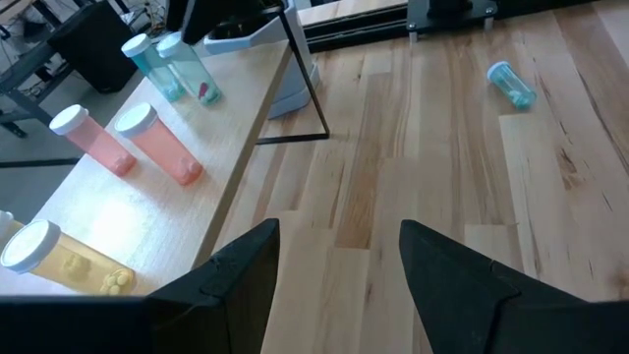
Prompt: If I'm looking through this camera, how far away is the surface at [126, 52]?
Response: 0.288m

Prompt: Give me the range from the camera to the surface at [323, 279].
Response: 0.314m

Prompt: Estimate the distance between the camera and the surface at [115, 302].
Response: 0.035m

Prompt: What distance is the surface at [324, 330] from the camera at?
Response: 0.284m

Prompt: Out of the surface at [543, 148] and the surface at [68, 127], which is closer in?
Response: The surface at [68, 127]

Prompt: how far apart the surface at [389, 269] and the surface at [323, 279]
Response: 0.065m

Prompt: how far apart the surface at [68, 127] and the surface at [543, 148]
Response: 0.425m

Prompt: What's the depth of the surface at [389, 269] in this frame?
Response: 0.298m

